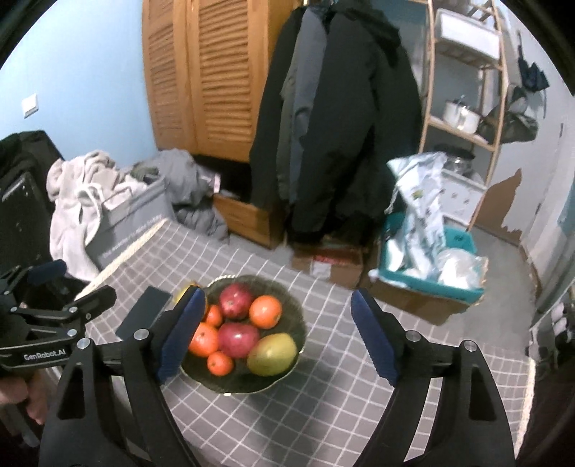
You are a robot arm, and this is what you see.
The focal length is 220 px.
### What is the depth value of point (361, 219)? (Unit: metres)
0.684 meters

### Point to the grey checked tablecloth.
(323, 413)

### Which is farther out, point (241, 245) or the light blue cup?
not visible

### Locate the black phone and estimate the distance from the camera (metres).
(144, 313), 0.402 meters

